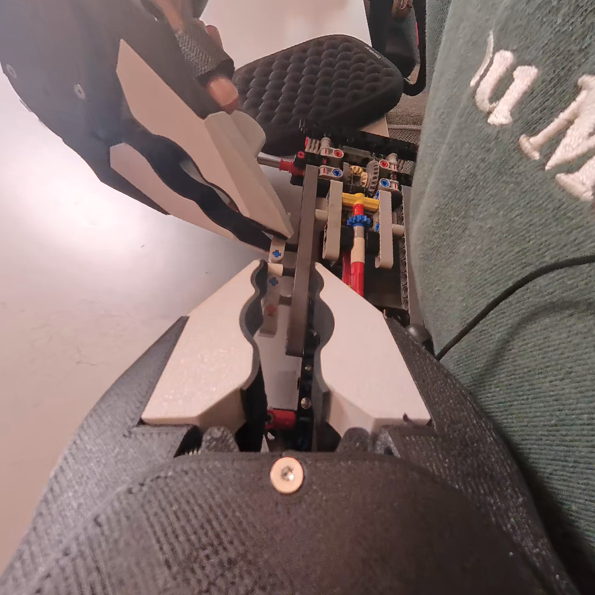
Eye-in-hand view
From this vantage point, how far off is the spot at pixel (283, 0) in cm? 36
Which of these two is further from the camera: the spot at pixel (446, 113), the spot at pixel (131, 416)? spot at pixel (446, 113)
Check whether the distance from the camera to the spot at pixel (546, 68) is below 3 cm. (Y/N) N
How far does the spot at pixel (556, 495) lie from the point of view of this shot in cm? 8
